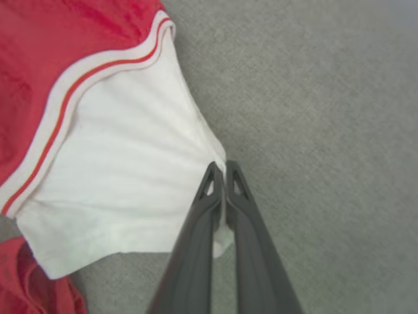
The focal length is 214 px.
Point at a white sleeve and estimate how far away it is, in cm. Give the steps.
Location: (125, 174)
Edge pixels: (52, 278), (187, 87)
Size in pixels = √((187 - 52)² + (278 - 87)²) = 234 px
Physical size ≈ 13.2 cm
Distance = focal length · physical size / size in pixels = 214 · 13.2 / 234 = 12.1 cm
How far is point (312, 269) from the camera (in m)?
0.139
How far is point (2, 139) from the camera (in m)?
0.119
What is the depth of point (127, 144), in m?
0.127
